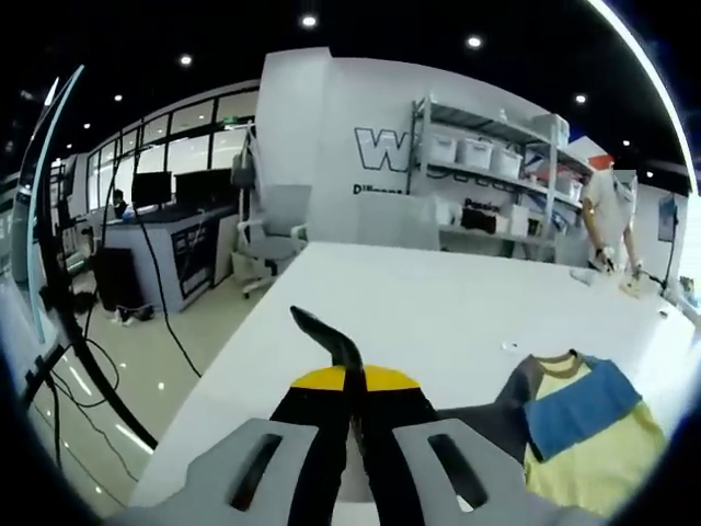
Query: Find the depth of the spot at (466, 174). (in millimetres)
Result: 2305 millimetres
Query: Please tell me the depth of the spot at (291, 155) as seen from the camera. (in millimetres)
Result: 2021 millimetres
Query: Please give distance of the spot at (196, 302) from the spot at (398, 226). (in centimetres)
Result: 173 centimetres
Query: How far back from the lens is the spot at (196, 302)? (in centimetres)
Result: 164 centimetres
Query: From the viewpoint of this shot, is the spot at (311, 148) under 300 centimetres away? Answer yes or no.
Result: yes
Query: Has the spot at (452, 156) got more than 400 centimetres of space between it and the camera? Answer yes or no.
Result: no
